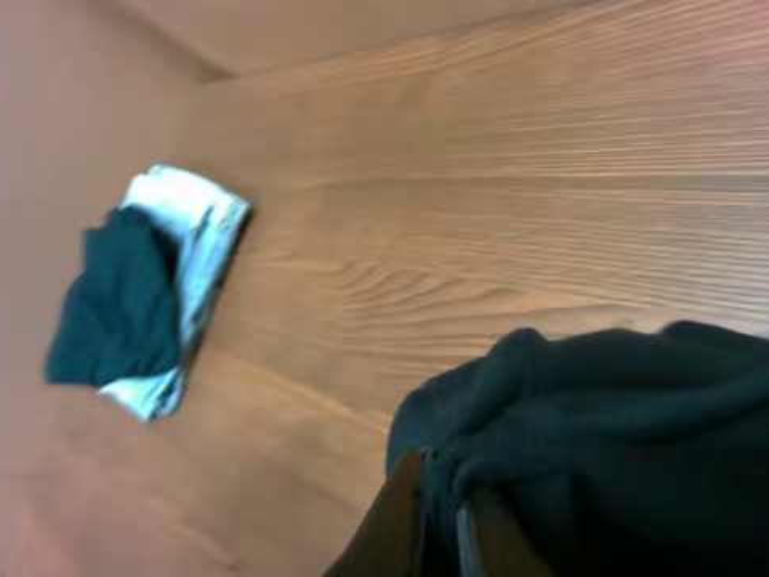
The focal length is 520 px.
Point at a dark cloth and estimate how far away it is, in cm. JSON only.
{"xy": [116, 338], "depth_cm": 58.3}
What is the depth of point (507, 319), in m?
0.38
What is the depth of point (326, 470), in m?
0.43
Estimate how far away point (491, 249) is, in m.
0.41
